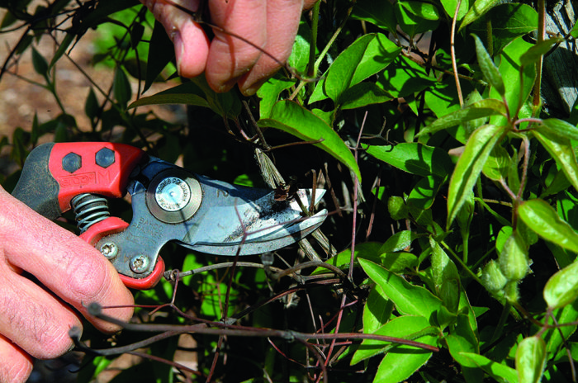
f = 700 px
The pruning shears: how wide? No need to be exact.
6 cm

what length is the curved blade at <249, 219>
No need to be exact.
6 cm

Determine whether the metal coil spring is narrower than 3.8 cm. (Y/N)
Y

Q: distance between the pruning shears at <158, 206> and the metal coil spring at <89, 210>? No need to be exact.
3 cm

